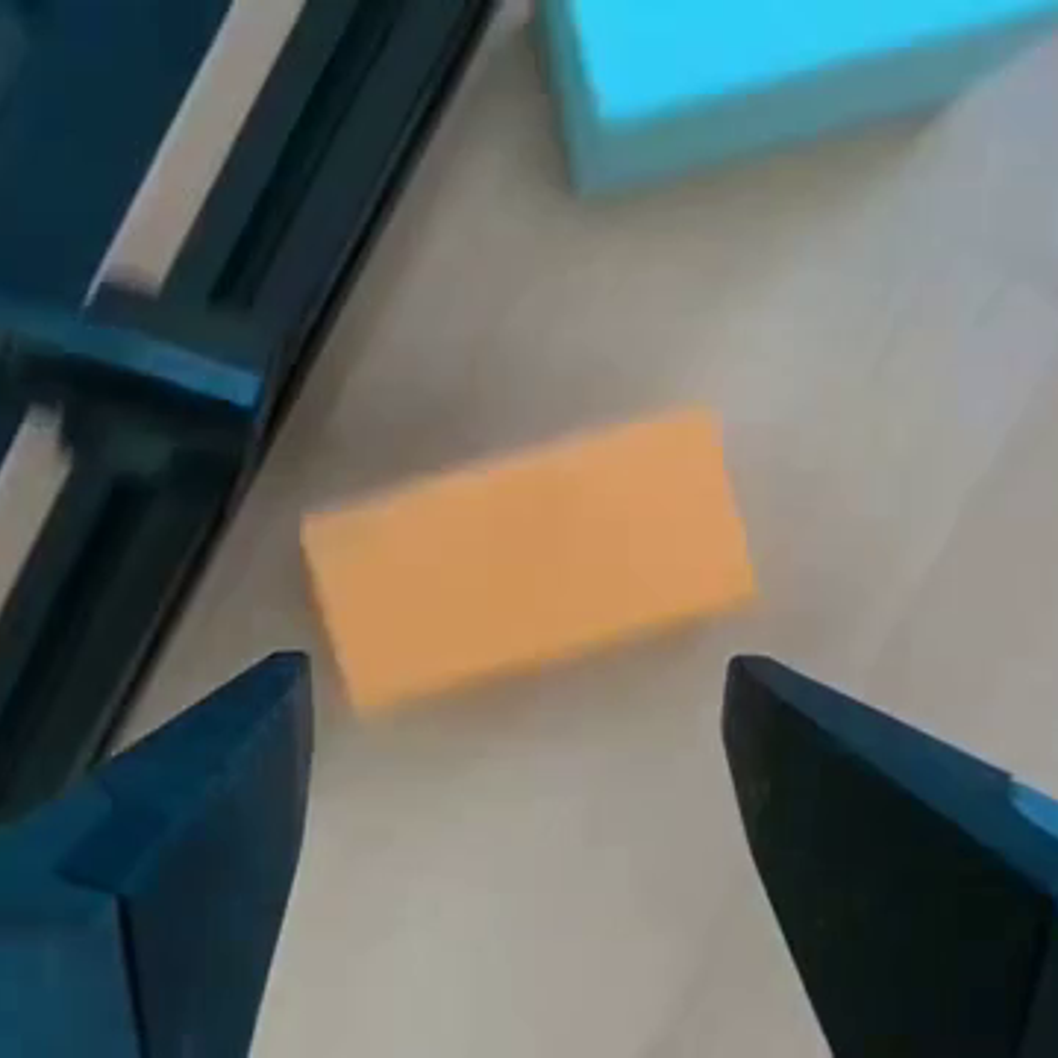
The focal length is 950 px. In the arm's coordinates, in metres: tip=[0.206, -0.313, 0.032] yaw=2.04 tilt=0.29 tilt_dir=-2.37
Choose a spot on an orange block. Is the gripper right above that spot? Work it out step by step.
Orange block: pixel (527, 559)
Spot straight below the gripper: (532, 644)
Gap right in the picture ≈ -0.001 m
Gap up in the picture ≈ 0.012 m
Picture right, in the arm's axes = (cos(yaw), sin(yaw)) = (cos(2.04), sin(2.04)) = (-0.452, 0.892)
Picture up, in the arm's axes = (-sin(yaw), cos(yaw)) = (-0.892, -0.452)
Move = gap right × picture right + gap up × picture up = -0.001 × (-0.452, 0.892) + 0.012 × (-0.892, -0.452) = (-0.010, -0.006) m
Goal = tip + move = (0.206, -0.313) + (-0.010, -0.006) = (0.196, -0.319) m
Distance to move = √((-0.010)² + (-0.006)²) = 0.012 m
Lined up (within 0.02 m)? 0.012 < 0.02, so yes
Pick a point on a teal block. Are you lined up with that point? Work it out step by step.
Teal block: pixel (765, 74)
Spot straight below the gripper: (532, 644)
Gap right in the picture ≈ 0.026 m
Gap up in the picture ≈ 0.072 m
Picture right, in the arm's axes = (cos(yaw), sin(yaw)) = (cos(2.04), sin(2.04)) = (-0.452, 0.892)
Picture up, in the arm's axes = (-sin(yaw), cos(yaw)) = (-0.892, -0.452)
Move = gap right × picture right + gap up × picture up = 0.026 × (-0.452, 0.892) + 0.072 × (-0.892, -0.452) = (-0.076, -0.009) m
Goal = tip + move = (0.206, -0.313) + (-0.076, -0.009) = (0.130, -0.322) m
Distance to move = √((-0.076)² + (-0.009)²) = 0.077 m
Lined up (within 0.02 m)? 0.077 ≥ 0.02, so no
